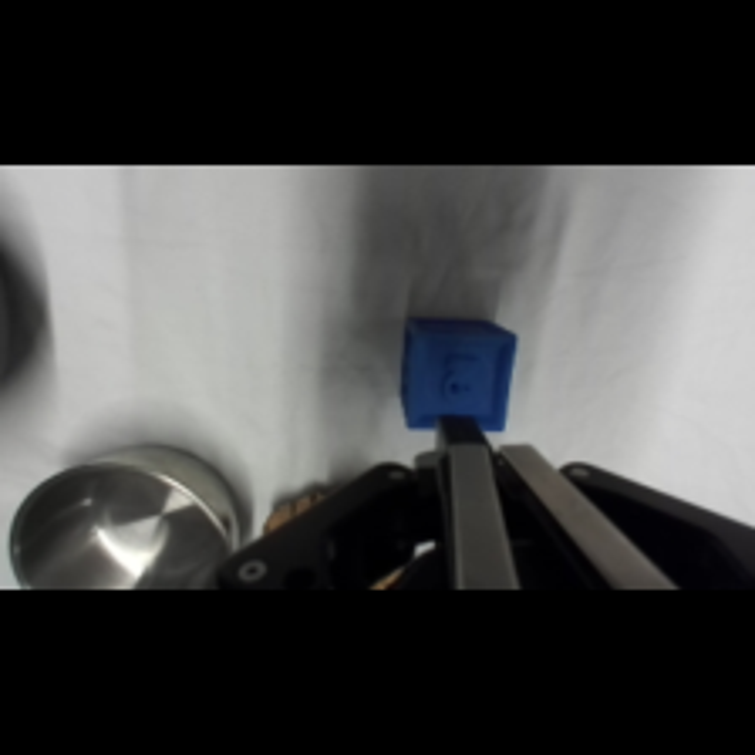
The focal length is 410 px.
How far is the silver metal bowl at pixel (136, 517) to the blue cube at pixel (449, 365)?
0.249 m
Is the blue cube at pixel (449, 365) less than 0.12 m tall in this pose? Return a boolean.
True
